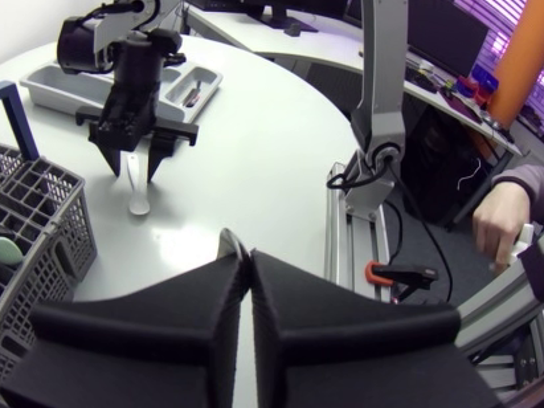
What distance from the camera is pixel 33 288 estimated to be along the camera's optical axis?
0.177 m

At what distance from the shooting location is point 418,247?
1.612 meters

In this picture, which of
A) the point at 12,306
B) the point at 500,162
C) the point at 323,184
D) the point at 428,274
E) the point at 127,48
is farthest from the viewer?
the point at 500,162

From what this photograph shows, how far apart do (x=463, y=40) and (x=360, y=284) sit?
180.1 centimetres

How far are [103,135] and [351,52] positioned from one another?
4.526ft

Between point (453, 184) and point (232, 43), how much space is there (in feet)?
4.758

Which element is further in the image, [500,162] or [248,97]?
[500,162]

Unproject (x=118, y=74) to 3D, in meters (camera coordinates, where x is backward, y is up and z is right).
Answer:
(-0.270, 0.137, -0.163)

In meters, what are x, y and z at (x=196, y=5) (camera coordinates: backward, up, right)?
(-1.147, 0.921, -0.337)

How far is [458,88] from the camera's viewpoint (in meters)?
1.662

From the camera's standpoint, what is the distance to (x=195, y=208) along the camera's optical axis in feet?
1.311

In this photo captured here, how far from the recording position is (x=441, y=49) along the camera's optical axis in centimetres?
142.3

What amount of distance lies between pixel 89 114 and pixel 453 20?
1.890 meters

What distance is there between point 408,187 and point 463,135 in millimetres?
522

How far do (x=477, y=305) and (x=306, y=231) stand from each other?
29.6 centimetres

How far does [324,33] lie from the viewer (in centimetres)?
145.3

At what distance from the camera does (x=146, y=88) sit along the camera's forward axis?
0.937 ft

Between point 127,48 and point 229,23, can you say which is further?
point 229,23

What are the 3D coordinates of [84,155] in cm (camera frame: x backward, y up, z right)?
(-39.4, 7.1, -29.0)

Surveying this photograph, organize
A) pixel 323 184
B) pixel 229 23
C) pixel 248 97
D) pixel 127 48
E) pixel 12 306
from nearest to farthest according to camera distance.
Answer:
pixel 12 306 → pixel 127 48 → pixel 323 184 → pixel 248 97 → pixel 229 23

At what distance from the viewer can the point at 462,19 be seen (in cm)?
125.8

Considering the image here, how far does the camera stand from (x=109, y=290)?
28.4 centimetres

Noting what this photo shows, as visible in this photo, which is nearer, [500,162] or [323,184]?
[323,184]
